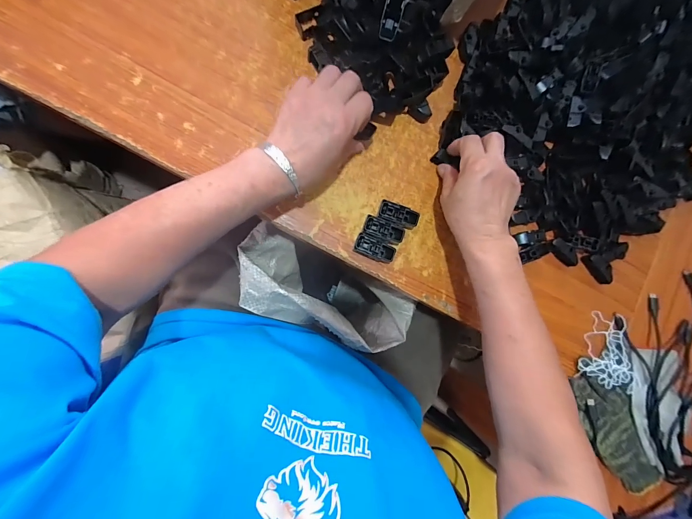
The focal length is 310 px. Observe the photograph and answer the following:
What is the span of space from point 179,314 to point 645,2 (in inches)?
29.21

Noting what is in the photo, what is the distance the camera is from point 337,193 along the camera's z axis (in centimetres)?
38.5

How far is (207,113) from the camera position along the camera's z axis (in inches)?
14.27

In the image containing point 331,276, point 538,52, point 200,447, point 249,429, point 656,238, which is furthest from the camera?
point 331,276

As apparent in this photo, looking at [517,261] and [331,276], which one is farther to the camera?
[331,276]

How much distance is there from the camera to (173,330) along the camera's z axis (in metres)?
0.40

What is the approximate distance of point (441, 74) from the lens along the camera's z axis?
38.4 centimetres

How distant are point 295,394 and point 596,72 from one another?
52.1 cm

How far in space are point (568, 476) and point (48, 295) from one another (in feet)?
1.36

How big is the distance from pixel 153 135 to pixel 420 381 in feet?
1.63

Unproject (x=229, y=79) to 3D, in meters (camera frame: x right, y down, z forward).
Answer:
(-0.139, -0.215, 0.372)

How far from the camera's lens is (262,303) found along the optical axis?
416 millimetres

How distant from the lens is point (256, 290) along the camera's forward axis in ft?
1.34

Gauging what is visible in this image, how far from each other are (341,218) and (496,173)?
0.18 metres

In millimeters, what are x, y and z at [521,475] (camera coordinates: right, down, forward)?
(158, 195, 280)

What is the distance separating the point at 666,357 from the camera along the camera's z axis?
43.2 centimetres

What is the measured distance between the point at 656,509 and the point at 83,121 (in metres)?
0.89

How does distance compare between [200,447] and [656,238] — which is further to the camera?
[656,238]

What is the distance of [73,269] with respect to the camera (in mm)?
231

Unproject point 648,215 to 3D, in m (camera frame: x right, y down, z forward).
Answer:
(0.413, -0.061, 0.425)

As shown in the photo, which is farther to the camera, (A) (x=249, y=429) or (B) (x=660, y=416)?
(B) (x=660, y=416)

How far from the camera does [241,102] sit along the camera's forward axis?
372 mm

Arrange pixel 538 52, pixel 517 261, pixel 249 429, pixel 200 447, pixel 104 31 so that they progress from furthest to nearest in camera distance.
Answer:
pixel 538 52 → pixel 104 31 → pixel 517 261 → pixel 249 429 → pixel 200 447
